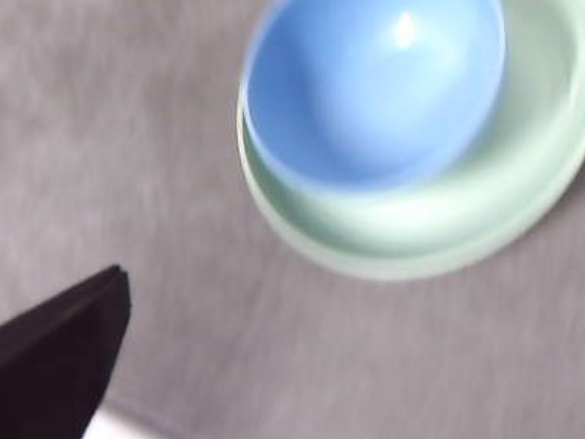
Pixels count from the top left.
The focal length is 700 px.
[request] Side offset from my fingertips to the blue bowl located at (375, 66)?
[reply] Should be 6 millimetres to the left.
[request] The green plate located at (433, 228) sideways from the fingers: how far?
[reply] Maybe 23 millimetres to the right.
